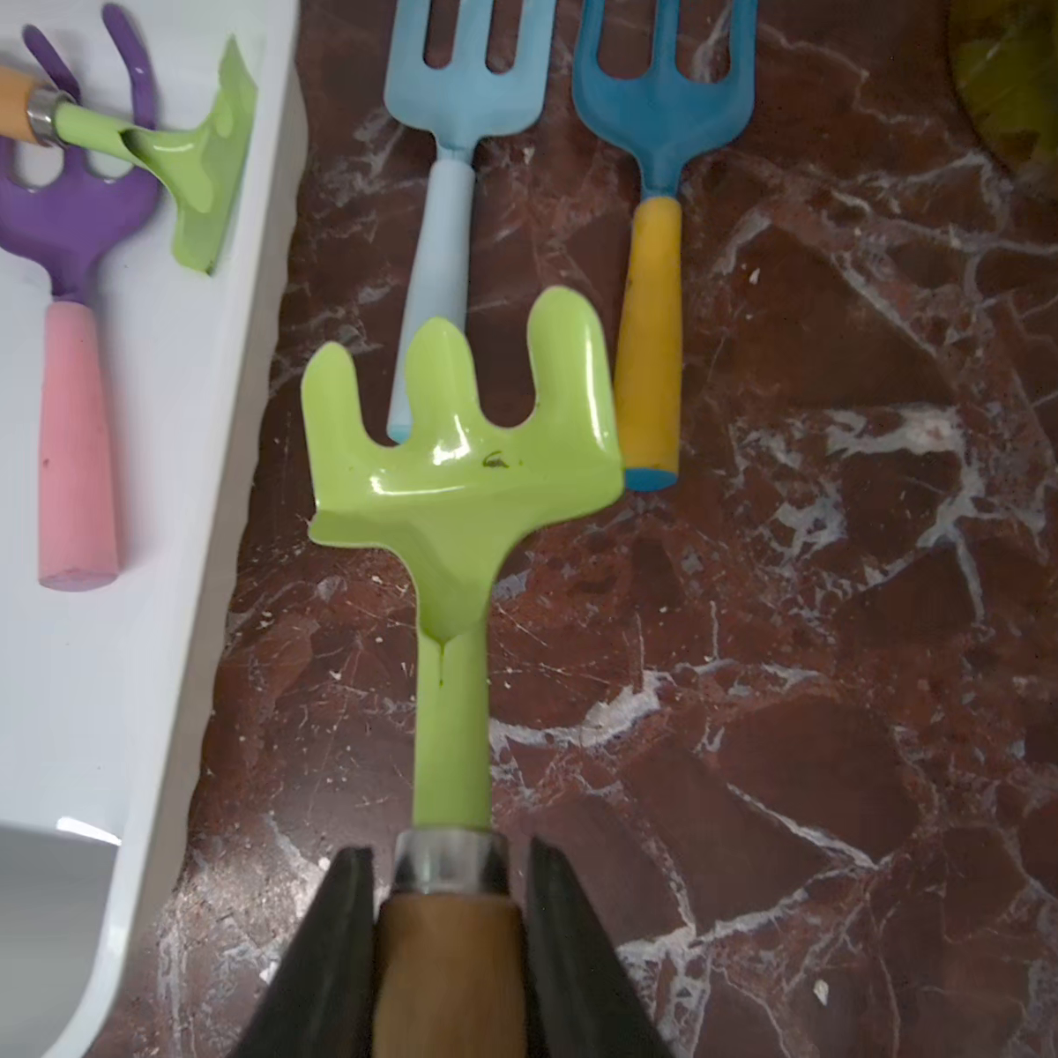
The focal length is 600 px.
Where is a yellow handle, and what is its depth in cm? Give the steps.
Position in the image: (652, 302)
Edge pixels: (645, 468), (652, 199)
Size in pixels = sqrt((652 - 645)^2 + (468 - 199)^2) = 269 px
Physical size ≈ 9.7 cm
Depth = focal length * physical size / size in pixels = 600 * 9.7 / 269 = 21.6 cm
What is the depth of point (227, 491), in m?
0.179
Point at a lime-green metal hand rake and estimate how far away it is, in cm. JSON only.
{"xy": [456, 476], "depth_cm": 13.2}
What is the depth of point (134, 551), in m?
0.235
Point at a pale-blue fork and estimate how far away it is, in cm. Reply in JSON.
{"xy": [447, 183], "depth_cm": 22.6}
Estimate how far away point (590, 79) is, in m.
0.240
